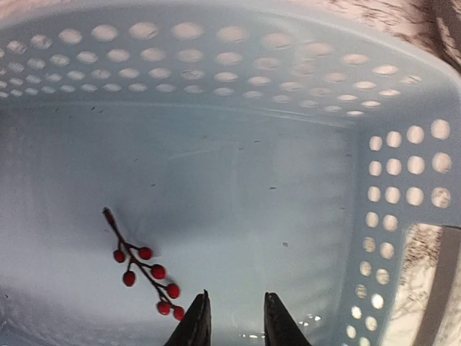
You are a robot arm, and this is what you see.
**Would the gripper have to move left or right to meet the red berry sprig at pixel [144, 267]?**
Left.

**Robot, how far forward along the gripper's pointing direction is the red berry sprig at pixel [144, 267] from your fingertips, in centimeters?**
About 3.4 cm.

